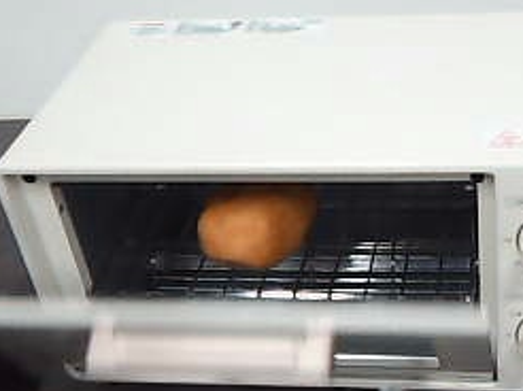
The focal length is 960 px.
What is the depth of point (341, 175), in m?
0.544
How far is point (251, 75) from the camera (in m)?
0.640
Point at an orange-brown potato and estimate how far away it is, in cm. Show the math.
Location: (251, 224)
Edges: (198, 226), (309, 226)
Apparent size = 309 - 198 = 111 px
Actual size ≈ 7.1 cm
Depth = focal length · actual size / apparent size = 960 · 7.1 / 111 = 61.4 cm
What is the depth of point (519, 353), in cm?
61.3
